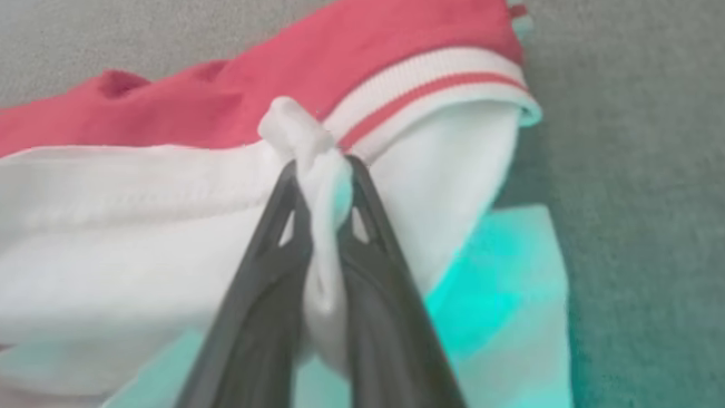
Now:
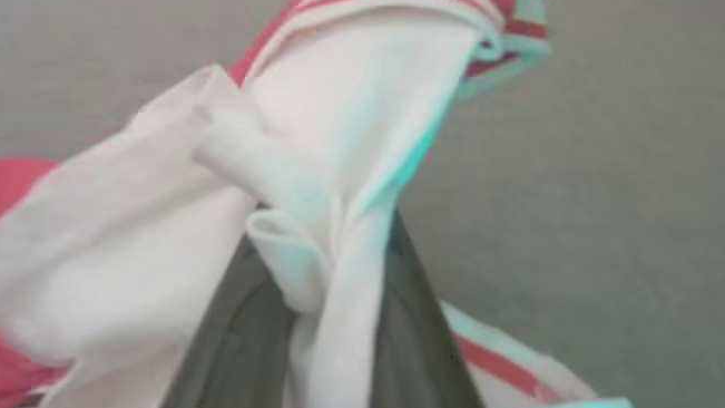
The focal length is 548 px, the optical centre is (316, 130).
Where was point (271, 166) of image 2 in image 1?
moved
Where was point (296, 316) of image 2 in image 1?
moved
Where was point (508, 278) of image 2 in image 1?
out of view
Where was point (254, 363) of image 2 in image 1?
on the gripper
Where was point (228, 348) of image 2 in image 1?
on the gripper
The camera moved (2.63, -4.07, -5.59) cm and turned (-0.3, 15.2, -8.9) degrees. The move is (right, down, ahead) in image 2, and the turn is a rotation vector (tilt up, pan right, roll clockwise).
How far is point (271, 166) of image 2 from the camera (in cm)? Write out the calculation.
In image 1: it moved, so can't triangulate
Estimated depth ≈ 8.5 cm
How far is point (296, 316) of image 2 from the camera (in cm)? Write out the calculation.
In image 1: it moved, so can't triangulate
Estimated depth ≈ 7.7 cm
